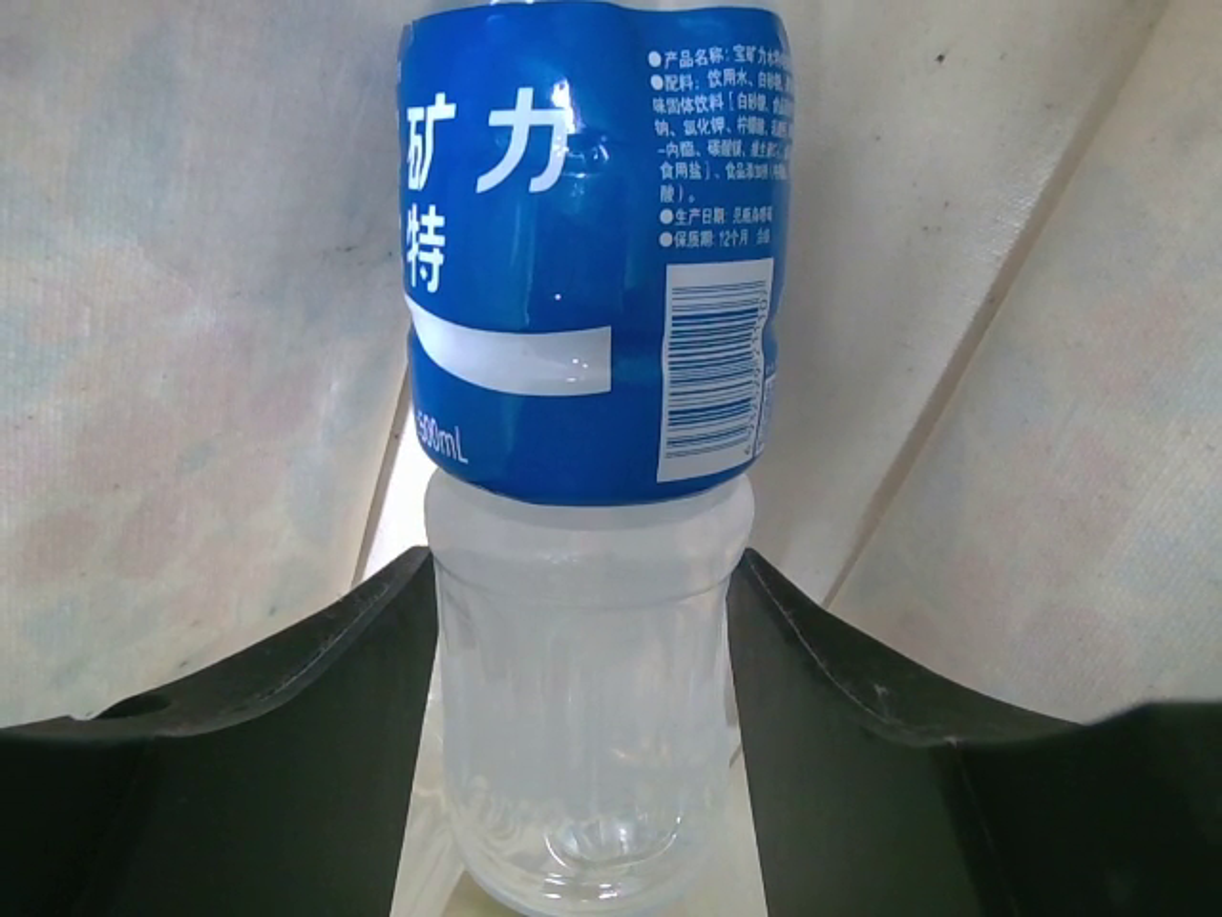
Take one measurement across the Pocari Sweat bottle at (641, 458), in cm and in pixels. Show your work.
True span ~ 4.9 cm
Opposite edges: (434, 458), (753, 458)
Span in the image = 753 - 434 = 319 px
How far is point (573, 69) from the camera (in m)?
0.09
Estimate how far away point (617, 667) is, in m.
0.13
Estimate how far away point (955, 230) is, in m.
0.14
